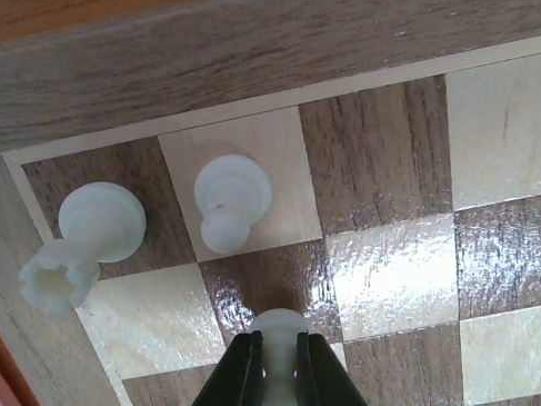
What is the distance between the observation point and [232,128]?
89 millimetres

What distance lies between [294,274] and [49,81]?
2.60 inches

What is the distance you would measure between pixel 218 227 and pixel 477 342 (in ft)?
0.261

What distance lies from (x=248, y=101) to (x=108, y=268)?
2.01 inches

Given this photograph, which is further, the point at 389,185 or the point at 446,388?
the point at 446,388

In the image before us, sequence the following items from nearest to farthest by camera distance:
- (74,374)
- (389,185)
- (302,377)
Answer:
(302,377), (389,185), (74,374)

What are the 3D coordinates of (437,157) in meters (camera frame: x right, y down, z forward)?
(0.035, -0.010, 0.091)

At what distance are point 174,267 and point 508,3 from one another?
0.088 m

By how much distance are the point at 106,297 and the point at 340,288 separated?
57 mm

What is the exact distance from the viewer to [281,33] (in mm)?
82

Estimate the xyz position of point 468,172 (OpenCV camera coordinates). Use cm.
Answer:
(4.3, -0.6, 9.3)

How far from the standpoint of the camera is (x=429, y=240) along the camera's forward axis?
9.9 centimetres

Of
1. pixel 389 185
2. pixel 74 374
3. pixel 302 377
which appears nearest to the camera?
pixel 302 377

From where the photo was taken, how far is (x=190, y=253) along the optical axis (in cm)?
10.0

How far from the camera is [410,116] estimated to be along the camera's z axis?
3.46 inches

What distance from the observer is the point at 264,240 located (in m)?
0.099

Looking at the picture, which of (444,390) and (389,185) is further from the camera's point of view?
(444,390)

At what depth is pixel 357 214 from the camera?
0.316 feet

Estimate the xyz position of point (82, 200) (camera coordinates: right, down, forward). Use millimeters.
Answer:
(-39, 0, 90)

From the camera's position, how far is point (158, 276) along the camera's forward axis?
0.103 meters

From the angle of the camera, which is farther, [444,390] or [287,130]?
[444,390]

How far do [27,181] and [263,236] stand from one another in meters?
0.052

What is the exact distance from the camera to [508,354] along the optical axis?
112mm
